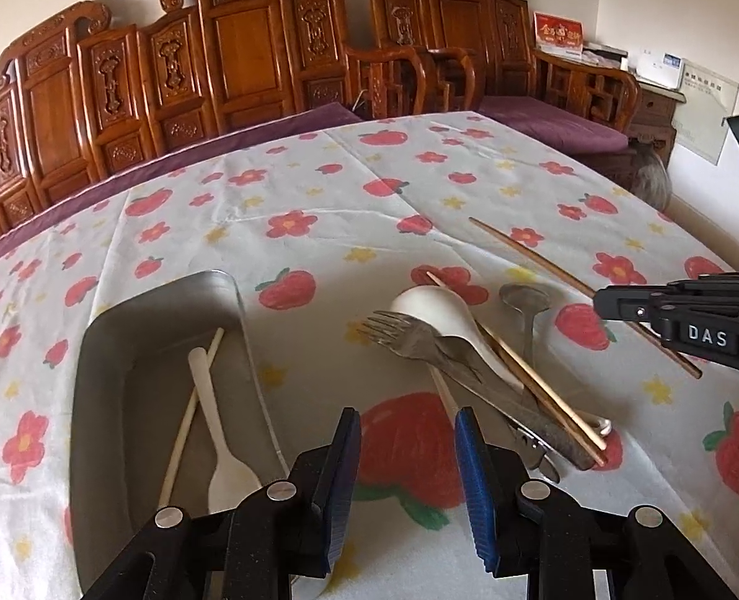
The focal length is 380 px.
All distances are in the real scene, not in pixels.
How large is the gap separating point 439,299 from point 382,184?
24.6 cm

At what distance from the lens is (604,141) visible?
92.1 cm

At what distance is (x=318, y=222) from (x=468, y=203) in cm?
16.4

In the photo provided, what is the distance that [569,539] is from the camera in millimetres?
53

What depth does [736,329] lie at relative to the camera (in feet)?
0.296

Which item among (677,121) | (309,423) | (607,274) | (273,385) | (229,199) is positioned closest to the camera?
(309,423)

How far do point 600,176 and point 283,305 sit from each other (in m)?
0.482

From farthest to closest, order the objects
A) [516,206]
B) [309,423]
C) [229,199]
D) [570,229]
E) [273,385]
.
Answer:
[229,199], [516,206], [570,229], [273,385], [309,423]

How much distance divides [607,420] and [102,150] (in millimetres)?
1415

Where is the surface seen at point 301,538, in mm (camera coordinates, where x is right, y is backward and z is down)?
(-15, -65, 47)

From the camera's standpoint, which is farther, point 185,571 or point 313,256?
point 313,256

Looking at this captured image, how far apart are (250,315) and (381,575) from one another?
210mm

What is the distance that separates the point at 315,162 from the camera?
1.700 ft

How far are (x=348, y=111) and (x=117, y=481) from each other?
45.36 inches

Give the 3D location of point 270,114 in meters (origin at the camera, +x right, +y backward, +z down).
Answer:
(-0.338, -1.131, -0.615)

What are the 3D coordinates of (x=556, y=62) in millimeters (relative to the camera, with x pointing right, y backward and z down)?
(705, -1165, -962)

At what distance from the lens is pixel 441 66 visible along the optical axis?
84.6 cm

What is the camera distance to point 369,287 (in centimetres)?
30.6

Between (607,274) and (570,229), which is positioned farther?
(570,229)

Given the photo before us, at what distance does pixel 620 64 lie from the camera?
1240 millimetres

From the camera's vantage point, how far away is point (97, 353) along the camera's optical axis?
217 millimetres

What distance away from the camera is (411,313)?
0.809 ft

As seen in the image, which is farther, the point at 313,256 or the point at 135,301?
the point at 313,256
